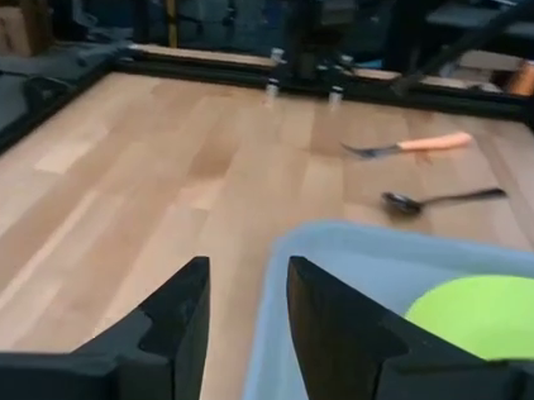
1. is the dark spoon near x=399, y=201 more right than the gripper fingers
yes
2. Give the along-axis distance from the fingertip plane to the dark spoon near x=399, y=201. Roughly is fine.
0.34 m
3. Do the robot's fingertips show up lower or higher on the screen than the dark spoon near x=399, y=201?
lower
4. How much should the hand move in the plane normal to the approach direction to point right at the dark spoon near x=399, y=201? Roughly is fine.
right: 0.20 m, down: 0.10 m
